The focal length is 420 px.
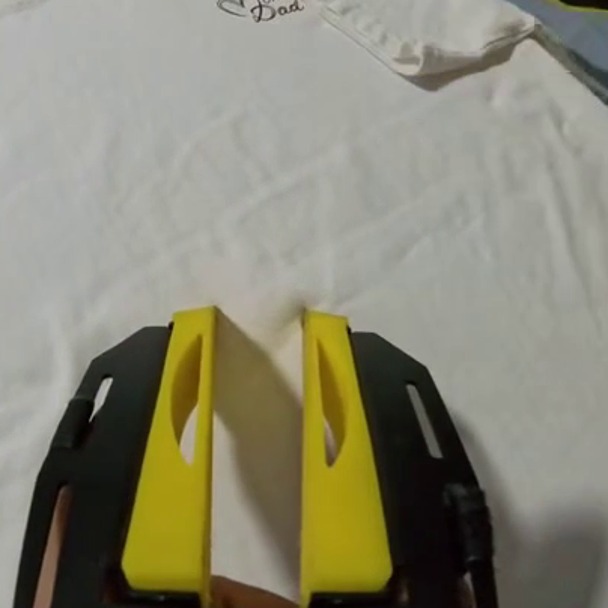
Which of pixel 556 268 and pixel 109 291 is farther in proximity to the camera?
pixel 556 268

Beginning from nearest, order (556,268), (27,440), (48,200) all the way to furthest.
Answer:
(27,440) → (48,200) → (556,268)

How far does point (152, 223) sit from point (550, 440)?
0.232 metres

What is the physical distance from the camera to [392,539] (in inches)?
2.63

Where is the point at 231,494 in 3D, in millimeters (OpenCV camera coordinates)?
(-30, 81, 167)

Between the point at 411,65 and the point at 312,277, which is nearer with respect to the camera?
the point at 312,277

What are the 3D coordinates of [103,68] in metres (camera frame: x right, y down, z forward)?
(-0.121, -0.150, 0.224)

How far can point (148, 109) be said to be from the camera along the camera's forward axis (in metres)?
0.218

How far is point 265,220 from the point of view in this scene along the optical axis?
208mm

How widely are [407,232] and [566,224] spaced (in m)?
0.116

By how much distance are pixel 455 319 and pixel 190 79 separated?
7.98 inches

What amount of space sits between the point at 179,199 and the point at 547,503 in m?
0.246

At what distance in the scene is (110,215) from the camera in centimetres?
19.6

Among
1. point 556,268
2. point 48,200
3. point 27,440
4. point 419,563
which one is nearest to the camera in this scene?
point 419,563

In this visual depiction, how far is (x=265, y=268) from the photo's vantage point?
0.200 meters

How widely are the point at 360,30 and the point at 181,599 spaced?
32.3 centimetres

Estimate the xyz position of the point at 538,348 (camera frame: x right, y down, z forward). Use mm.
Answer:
(127, 22, 211)

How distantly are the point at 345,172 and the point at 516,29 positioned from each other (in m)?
0.243

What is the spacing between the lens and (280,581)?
6.25 inches

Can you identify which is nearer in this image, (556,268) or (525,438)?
(525,438)

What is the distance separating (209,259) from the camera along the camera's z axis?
0.646 ft

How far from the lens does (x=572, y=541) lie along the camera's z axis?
183 mm

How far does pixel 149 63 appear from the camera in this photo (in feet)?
0.752
